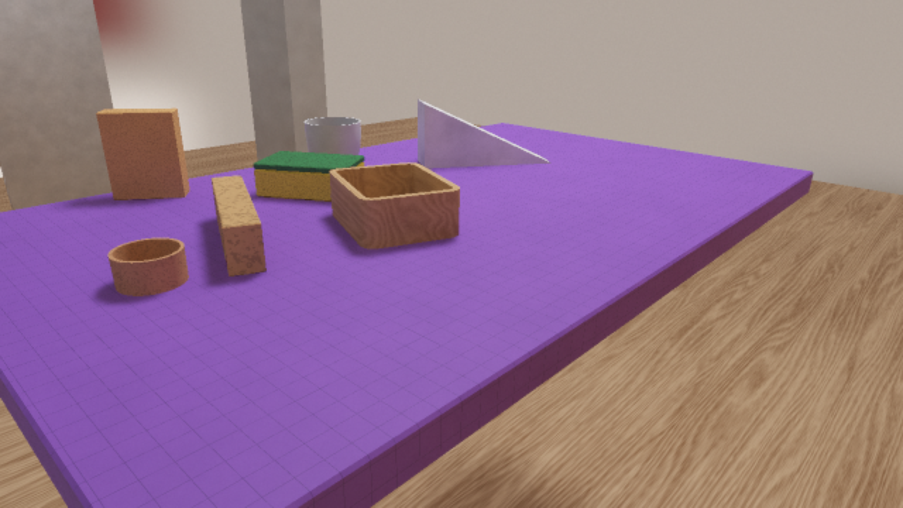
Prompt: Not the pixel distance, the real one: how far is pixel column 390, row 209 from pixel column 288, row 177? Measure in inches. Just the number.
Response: 7.0

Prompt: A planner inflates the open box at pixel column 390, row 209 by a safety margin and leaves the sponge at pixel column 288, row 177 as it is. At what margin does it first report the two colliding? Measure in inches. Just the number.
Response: 0.9

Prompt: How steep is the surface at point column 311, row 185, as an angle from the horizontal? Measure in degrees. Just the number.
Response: 90

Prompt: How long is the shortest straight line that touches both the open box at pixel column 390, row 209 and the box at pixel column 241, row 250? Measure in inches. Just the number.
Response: 3.0

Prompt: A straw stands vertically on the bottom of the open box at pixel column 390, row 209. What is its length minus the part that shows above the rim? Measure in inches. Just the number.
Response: 1.4

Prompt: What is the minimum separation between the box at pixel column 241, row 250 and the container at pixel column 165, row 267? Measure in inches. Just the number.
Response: 1.0

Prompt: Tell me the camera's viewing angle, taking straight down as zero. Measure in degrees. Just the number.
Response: 68

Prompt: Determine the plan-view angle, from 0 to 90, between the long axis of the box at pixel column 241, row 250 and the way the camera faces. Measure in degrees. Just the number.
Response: 24

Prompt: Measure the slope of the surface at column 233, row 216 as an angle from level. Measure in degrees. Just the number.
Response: 0

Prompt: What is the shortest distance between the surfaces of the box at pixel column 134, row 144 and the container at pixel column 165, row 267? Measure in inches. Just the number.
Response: 7.6

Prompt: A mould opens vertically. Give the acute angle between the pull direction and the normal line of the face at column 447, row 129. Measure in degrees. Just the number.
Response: 90

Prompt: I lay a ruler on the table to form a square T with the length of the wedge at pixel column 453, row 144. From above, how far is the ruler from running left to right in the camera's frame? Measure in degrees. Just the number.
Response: 76

